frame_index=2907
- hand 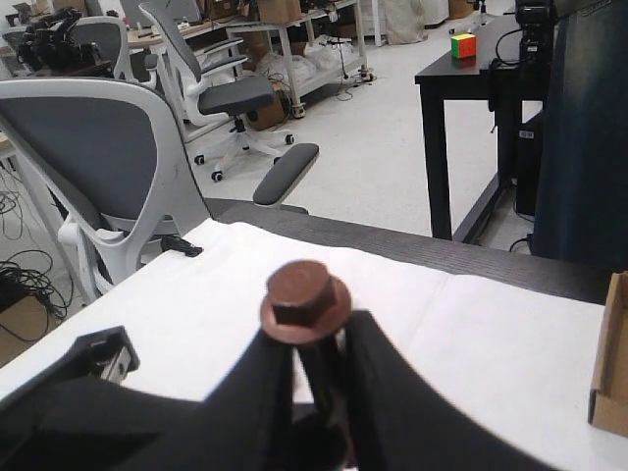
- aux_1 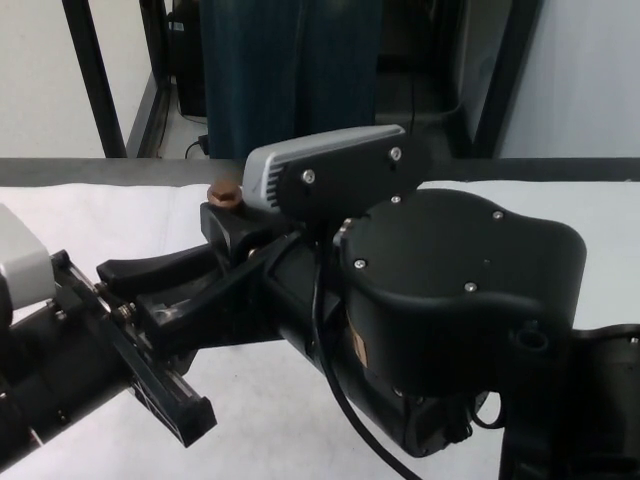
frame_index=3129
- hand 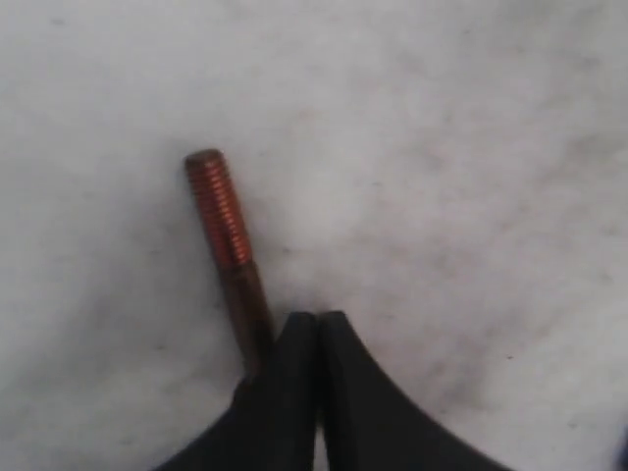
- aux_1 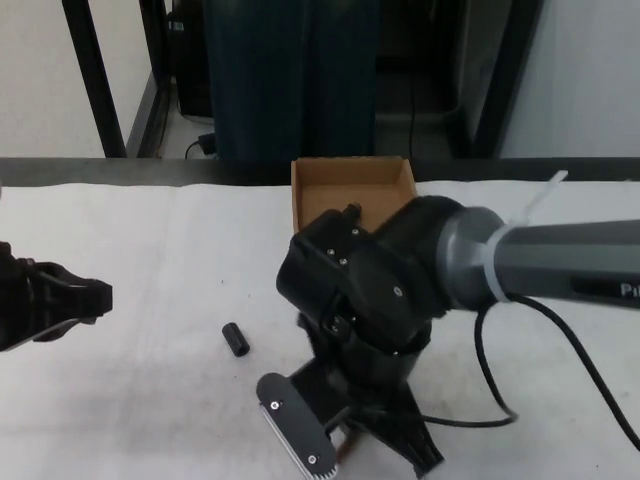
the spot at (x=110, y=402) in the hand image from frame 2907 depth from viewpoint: 0.4 feet
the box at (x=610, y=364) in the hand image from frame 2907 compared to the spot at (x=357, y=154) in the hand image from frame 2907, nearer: the box at (x=610, y=364) in the hand image from frame 2907
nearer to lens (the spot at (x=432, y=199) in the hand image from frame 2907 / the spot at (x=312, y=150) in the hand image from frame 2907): the spot at (x=312, y=150) in the hand image from frame 2907
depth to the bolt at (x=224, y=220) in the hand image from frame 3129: 0.4 feet
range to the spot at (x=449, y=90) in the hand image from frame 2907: 4.3 feet
